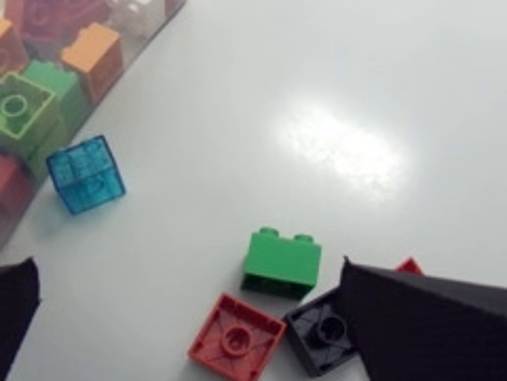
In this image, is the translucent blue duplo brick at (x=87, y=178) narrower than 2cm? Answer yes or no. no
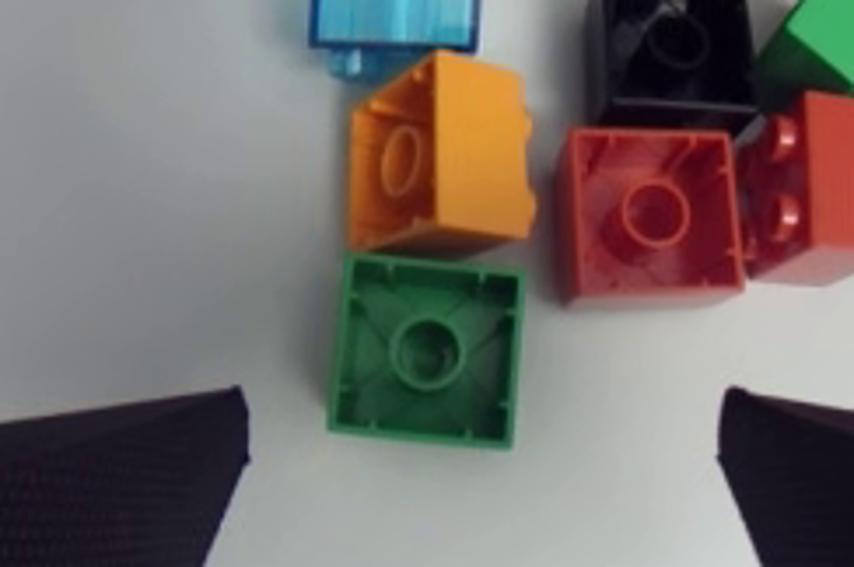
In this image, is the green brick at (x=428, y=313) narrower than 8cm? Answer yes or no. yes
